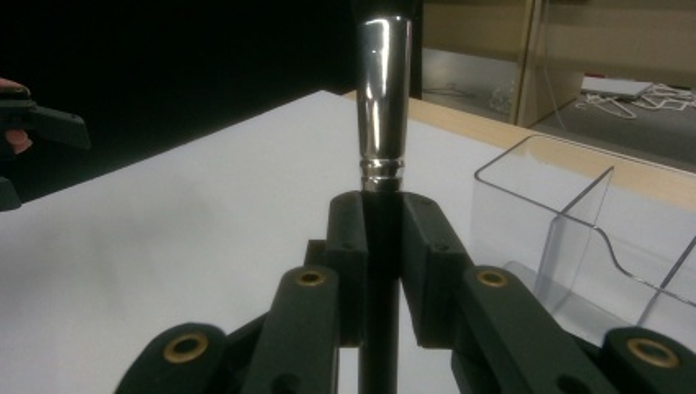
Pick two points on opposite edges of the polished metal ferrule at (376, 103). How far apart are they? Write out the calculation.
Real size ≈ 1.2 cm
Edge pixels: (358, 103), (405, 104)
Size in the image = √((405 − 358)² + (104 − 103)²) = 47 px
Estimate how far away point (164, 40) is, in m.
0.66
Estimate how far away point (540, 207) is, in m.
0.15
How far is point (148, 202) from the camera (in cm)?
40.3
